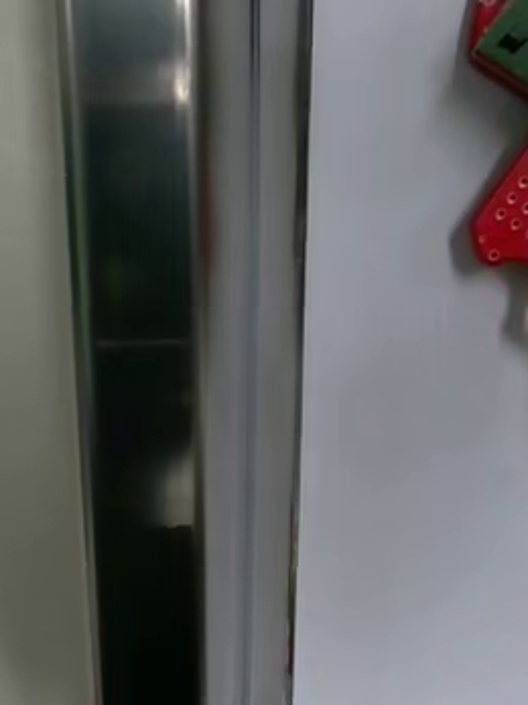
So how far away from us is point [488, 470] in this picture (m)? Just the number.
0.108
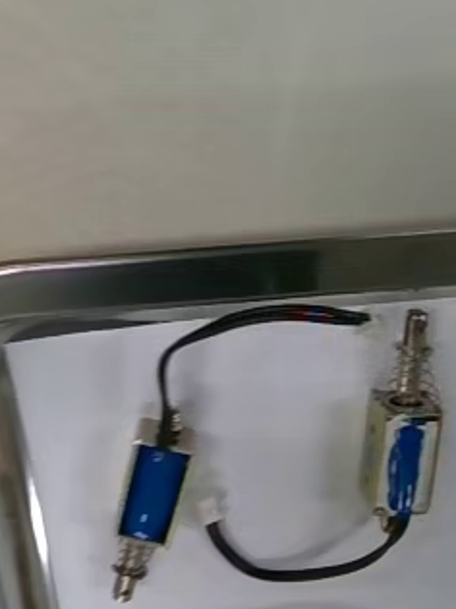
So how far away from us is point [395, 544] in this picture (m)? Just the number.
0.211
